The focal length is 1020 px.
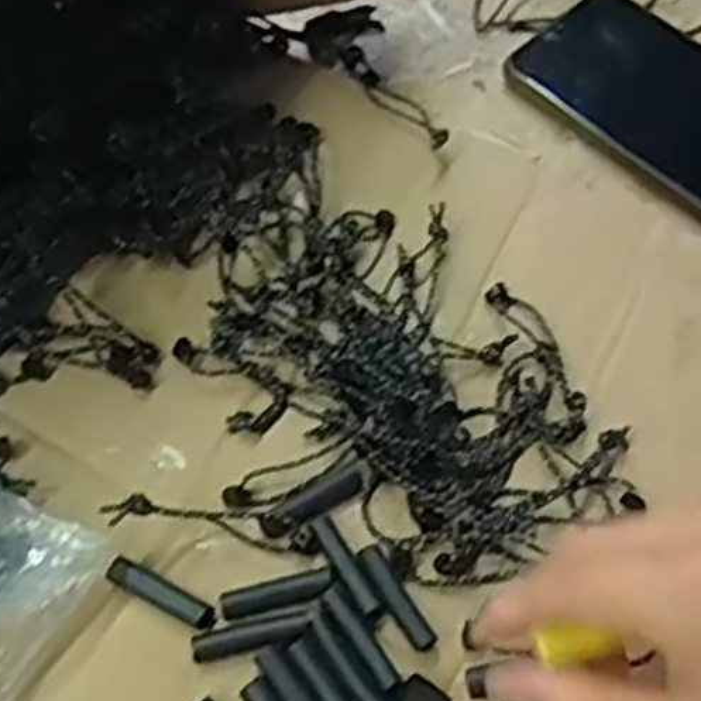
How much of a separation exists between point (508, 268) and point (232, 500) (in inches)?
5.79

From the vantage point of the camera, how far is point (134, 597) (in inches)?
13.61

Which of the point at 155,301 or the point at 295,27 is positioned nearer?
the point at 155,301

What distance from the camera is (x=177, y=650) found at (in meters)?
0.34

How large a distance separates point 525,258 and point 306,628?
0.17m

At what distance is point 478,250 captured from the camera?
41.8 centimetres

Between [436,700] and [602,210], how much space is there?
0.21m

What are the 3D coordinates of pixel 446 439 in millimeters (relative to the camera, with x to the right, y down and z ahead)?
(34, 31, 360)

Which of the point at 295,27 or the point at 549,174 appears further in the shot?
the point at 295,27

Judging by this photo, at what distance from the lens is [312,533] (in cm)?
35.0

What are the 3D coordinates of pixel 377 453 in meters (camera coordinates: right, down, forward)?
(0.010, 0.036, 0.361)

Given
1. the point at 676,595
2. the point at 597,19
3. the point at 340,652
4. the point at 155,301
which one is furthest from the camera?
the point at 597,19

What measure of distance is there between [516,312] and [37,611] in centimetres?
19.9

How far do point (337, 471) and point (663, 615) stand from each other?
14.3cm

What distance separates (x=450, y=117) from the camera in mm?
455

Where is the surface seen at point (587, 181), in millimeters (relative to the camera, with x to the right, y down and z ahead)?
(102, -73, 431)

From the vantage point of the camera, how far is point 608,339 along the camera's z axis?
1.294 ft

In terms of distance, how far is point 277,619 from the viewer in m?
0.34

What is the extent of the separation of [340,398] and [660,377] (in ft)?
0.41

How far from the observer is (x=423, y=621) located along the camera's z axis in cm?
33.7

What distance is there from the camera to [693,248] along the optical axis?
1.329 ft

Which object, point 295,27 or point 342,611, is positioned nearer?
point 342,611

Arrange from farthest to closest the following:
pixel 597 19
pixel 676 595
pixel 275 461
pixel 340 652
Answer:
pixel 597 19, pixel 275 461, pixel 340 652, pixel 676 595
